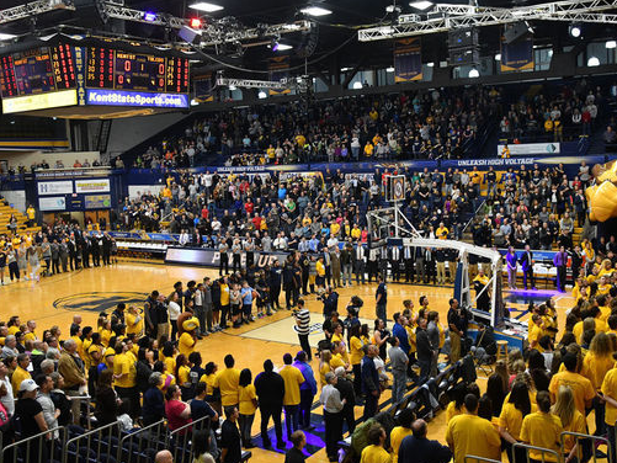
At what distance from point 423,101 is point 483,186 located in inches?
310

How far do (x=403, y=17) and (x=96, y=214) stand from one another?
25432 millimetres

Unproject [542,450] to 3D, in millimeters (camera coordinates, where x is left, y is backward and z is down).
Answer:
(-1741, -4821, 1626)

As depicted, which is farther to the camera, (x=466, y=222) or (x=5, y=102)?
(x=466, y=222)

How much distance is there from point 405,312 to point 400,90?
77.9 ft

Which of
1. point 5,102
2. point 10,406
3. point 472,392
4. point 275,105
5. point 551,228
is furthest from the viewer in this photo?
point 275,105

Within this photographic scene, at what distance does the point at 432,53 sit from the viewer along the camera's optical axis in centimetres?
3116

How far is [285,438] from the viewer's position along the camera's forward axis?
9.82 meters

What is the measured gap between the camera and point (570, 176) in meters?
24.1

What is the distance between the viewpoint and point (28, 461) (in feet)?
22.1

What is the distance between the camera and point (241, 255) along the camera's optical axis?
2551cm

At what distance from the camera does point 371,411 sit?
967 centimetres

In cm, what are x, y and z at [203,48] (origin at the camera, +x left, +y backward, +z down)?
(406, -2555, -712)

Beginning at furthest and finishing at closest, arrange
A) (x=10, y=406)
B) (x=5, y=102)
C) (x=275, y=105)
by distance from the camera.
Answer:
(x=275, y=105)
(x=5, y=102)
(x=10, y=406)

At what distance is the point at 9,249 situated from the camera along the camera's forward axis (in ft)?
85.2

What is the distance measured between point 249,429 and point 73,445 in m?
2.51

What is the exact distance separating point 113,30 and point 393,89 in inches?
684

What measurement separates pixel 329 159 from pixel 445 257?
12.0 m

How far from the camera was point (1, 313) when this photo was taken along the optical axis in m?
19.5

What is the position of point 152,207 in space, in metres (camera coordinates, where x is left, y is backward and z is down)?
(7.89, -33.68, -1.23)

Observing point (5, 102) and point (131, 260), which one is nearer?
point (5, 102)

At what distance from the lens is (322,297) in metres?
14.6

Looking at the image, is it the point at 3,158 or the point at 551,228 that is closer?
the point at 551,228
